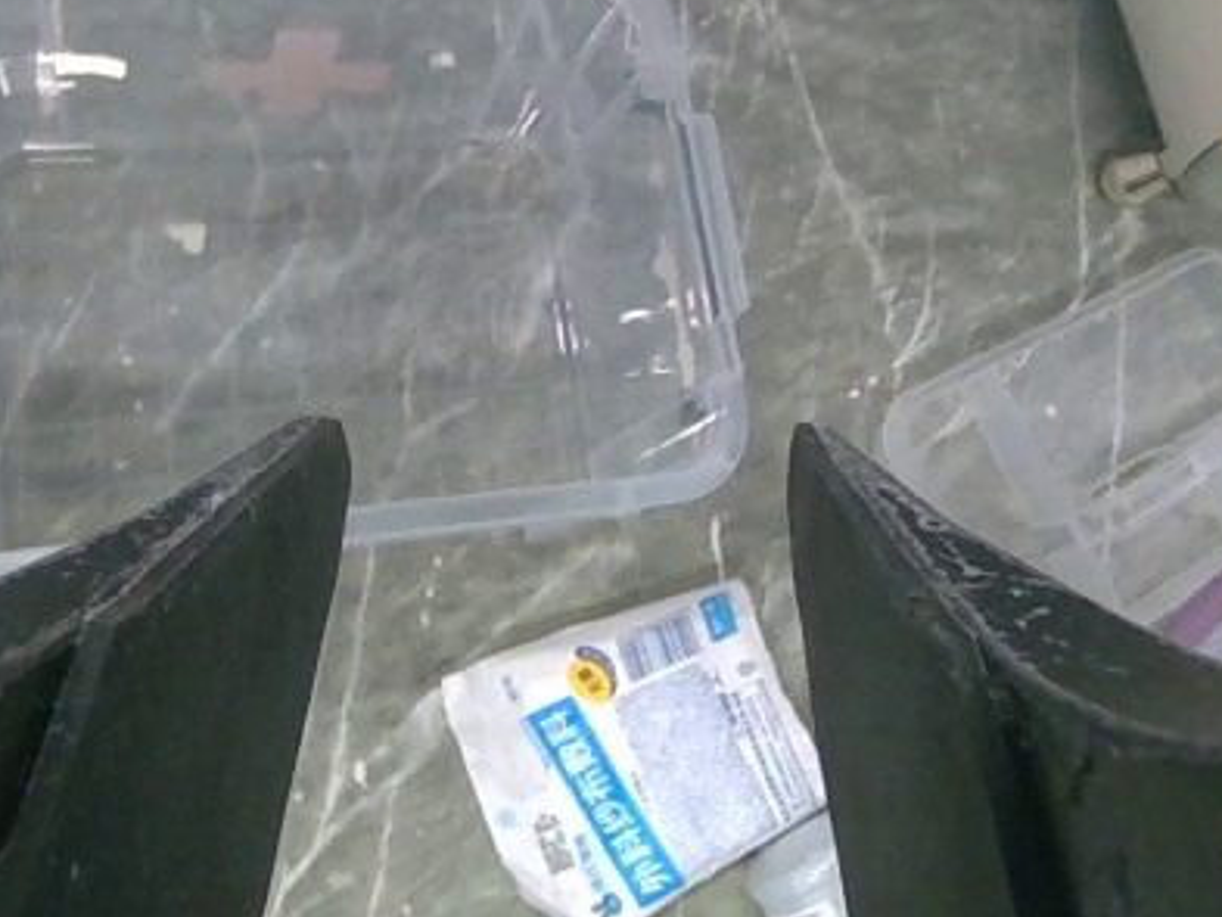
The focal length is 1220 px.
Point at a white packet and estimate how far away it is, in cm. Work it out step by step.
Location: (638, 750)
Edges: (490, 827), (788, 699)
Span in pixels = sqrt((788 - 490)^2 + (827 - 699)^2) = 324 px
Actual span: about 10.9 cm
Distance from the camera = focal length * actual span / span in pixels = 1220 * 10.9 / 324 = 41.0 cm
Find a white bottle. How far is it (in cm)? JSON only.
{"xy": [791, 875], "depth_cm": 42.3}
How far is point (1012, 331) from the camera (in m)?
0.52
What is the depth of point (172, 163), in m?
0.43
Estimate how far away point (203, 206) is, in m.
0.43
